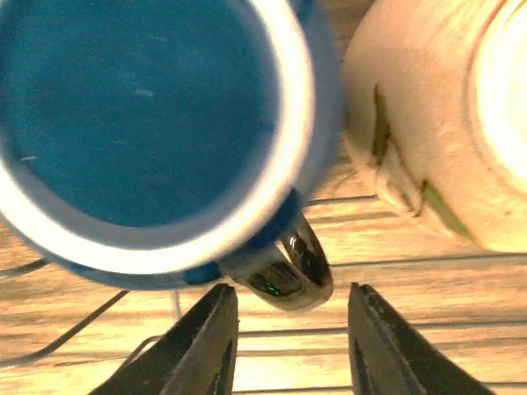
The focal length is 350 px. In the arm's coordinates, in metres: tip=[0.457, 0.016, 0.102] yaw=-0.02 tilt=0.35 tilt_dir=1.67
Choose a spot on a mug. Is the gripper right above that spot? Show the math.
Mug: pixel (172, 92)
Spot straight below the gripper: (294, 296)
Error right in the picture ~ -0.023 m
Error up in the picture ~ 0.054 m
Picture right, in the arm's axes = (cos(yaw), sin(yaw)) = (cos(-0.02), sin(-0.02)) = (1.000, -0.020)
Picture up, in the arm's axes = (-sin(yaw), cos(yaw)) = (0.020, 1.000)
Move = error right * picture right + error up * picture up = -0.023 * (1.000, -0.020) + 0.054 * (0.020, 1.000) = (-0.022, 0.054) m
New position = tip + move = (0.457, 0.016) + (-0.022, 0.054) = (0.435, 0.070) m
Length of the move = sqrt((-0.022)**2 + 0.054**2) = 0.058 m
Lined up (within 0.02 m)? 0.058 >= 0.02, so no
